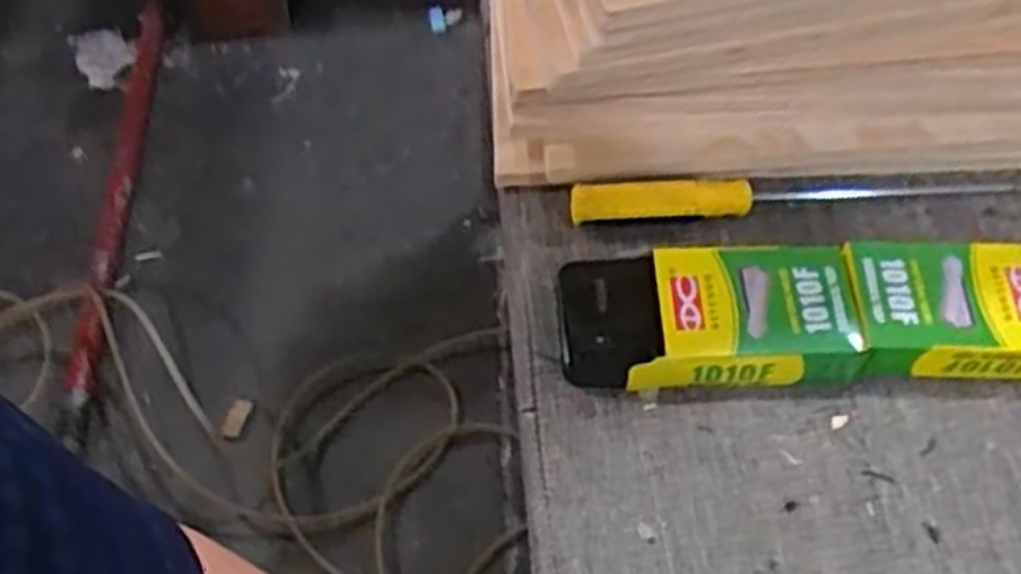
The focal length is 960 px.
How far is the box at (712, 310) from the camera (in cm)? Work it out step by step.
Opposite edges: (560, 324), (857, 312)
True size across the line of sight ≈ 17.7 cm
Size in pixels = √((857 - 560)² + (324 - 312)²) = 297 px
Depth = focal length × true size / size in pixels = 960 × 17.7 / 297 = 57.2 cm
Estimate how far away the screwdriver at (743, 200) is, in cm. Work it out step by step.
Opposite edges: (569, 205), (1020, 186)
True size across the line of sight ≈ 29.2 cm
Size in pixels = √((1020 - 569)² + (205 - 186)²) = 451 px
Depth = focal length × true size / size in pixels = 960 × 29.2 / 451 = 62.2 cm
